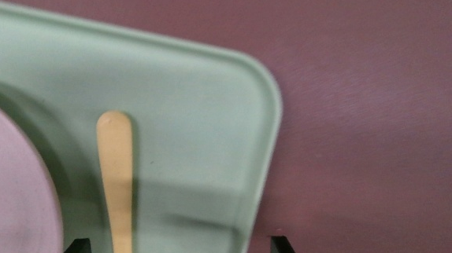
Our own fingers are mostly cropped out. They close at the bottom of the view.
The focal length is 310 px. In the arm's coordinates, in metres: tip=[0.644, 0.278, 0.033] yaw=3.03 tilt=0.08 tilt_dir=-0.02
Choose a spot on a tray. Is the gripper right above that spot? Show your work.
Tray: at (202, 104)
Where the gripper would land: (187, 223)
Offset right in the picture ≈ 0.010 m
Offset up in the picture ≈ 0.075 m
Picture right, in the arm's axes = (cos(yaw), sin(yaw)) = (cos(3.03), sin(3.03)) = (-0.994, 0.111)
Picture up, in the arm's axes = (-sin(yaw), cos(yaw)) = (-0.111, -0.994)
Move = offset right × picture right + offset up × picture up = 0.010 × (-0.994, 0.111) + 0.075 × (-0.111, -0.994) = (-0.018, -0.073) m
Goal = tip + move = (0.644, 0.278) + (-0.018, -0.073) = (0.626, 0.205) m
Length of the move = √((-0.018)² + (-0.073)²) = 0.075 m
Lined up (within 0.02 m)? 0.075 ≥ 0.02, so no
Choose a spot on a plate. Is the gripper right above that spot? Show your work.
Plate: at (5, 221)
Where the gripper would land: (187, 223)
Offset right in the picture ≈ -0.119 m
Offset up in the picture ≈ 0.000 m
Picture right, in the arm's axes = (cos(yaw), sin(yaw)) = (cos(3.03), sin(3.03)) = (-0.994, 0.111)
Picture up, in the arm's axes = (-sin(yaw), cos(yaw)) = (-0.111, -0.994)
Move = offset right × picture right + offset up × picture up = -0.119 × (-0.994, 0.111) + 0.000 × (-0.111, -0.994) = (0.118, -0.013) m
Goal = tip + move = (0.644, 0.278) + (0.118, -0.013) = (0.762, 0.265) m
Length of the move = √(0.118² + (-0.013)²) = 0.119 m
Lined up (within 0.02 m)? 0.119 ≥ 0.02, so no
